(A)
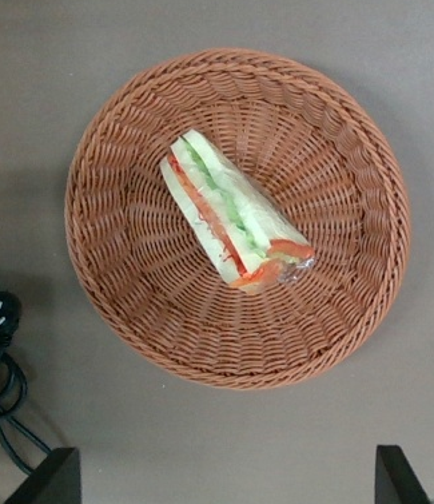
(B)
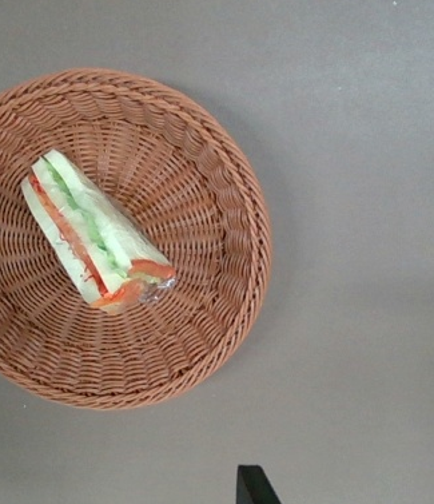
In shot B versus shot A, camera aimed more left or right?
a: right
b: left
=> a: right
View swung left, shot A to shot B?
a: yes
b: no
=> b: no
